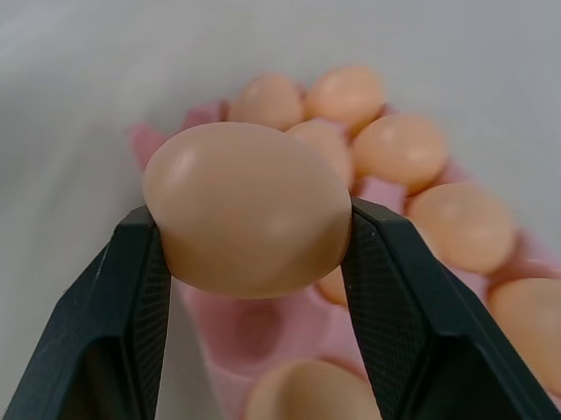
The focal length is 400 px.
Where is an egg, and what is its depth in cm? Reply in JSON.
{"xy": [249, 208], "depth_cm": 8.2}
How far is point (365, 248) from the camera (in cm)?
7.9
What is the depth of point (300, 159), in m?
0.091
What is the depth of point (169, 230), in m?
0.082
